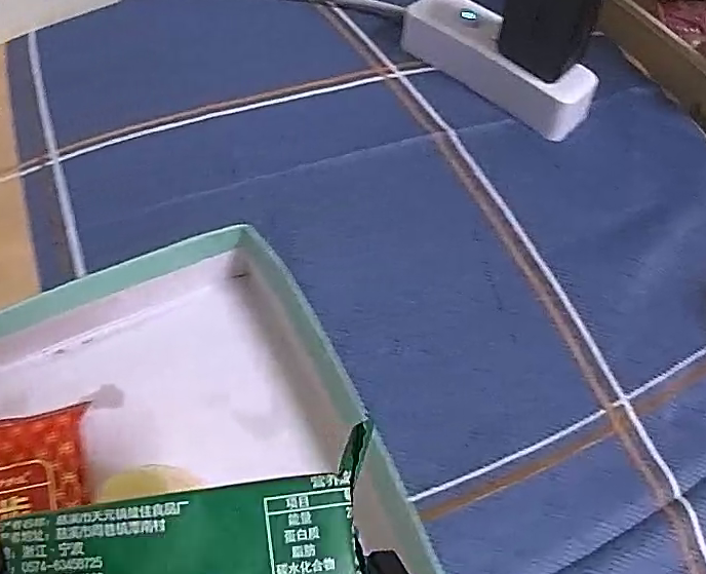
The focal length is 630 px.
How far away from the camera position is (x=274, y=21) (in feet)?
1.273

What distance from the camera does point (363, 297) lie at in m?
0.266

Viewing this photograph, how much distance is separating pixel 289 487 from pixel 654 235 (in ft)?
0.900

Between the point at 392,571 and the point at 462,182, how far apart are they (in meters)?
0.239

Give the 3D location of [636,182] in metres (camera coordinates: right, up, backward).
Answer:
(0.163, 0.063, -0.330)

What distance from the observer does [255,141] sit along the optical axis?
0.316 m

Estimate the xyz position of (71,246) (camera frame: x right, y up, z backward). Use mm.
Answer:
(-127, 21, -269)

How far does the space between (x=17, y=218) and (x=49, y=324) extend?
0.081 metres

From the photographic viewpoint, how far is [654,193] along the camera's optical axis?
0.327 metres

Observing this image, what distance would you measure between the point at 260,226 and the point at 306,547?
0.199 m

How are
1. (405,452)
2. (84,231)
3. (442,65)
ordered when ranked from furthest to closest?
(442,65), (84,231), (405,452)

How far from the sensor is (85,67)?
13.89 inches

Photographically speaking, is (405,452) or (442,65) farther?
(442,65)

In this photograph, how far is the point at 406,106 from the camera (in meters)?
0.342

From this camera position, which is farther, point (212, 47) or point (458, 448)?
point (212, 47)

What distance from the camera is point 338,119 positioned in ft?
1.085

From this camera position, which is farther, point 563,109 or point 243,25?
point 243,25

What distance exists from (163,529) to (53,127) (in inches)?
11.41

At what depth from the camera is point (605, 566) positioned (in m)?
0.209

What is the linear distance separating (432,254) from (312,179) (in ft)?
0.225

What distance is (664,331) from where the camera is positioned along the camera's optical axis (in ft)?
0.899

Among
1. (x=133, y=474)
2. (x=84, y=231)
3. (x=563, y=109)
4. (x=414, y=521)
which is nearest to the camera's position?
(x=414, y=521)

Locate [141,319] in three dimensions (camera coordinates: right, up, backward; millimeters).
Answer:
(-87, -13, -249)
